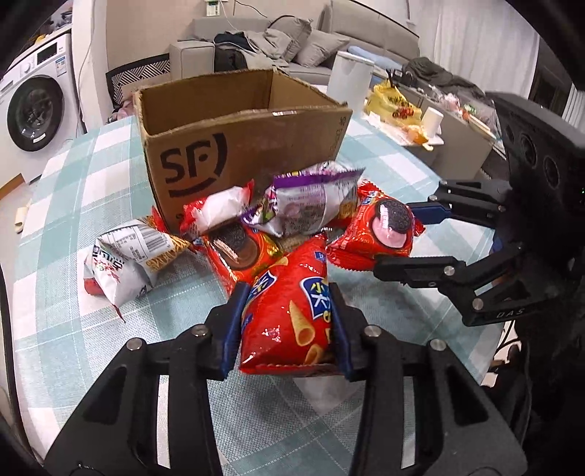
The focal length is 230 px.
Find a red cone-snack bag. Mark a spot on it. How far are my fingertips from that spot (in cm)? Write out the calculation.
Where the fingertips would meet: pixel (285, 286), depth ≈ 13.1 cm
Red cone-snack bag: pixel (287, 311), depth ≈ 8.9 cm
Ahead = object depth - fingertip depth = 8.9 - 13.1 = -4.2 cm
Right of the fingertips ≈ 0.1 cm
Down from the fingertips ≈ 0.0 cm
Straight-line distance = sqrt(ahead^2 + right^2 + down^2) = sqrt((-4.2)^2 + 0.1^2 + 0.0^2) = 4.2 cm
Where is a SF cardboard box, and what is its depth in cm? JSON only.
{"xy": [212, 133], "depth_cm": 20.2}
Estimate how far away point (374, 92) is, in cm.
105.8
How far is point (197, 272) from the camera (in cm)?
24.8
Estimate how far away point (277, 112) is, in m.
0.229
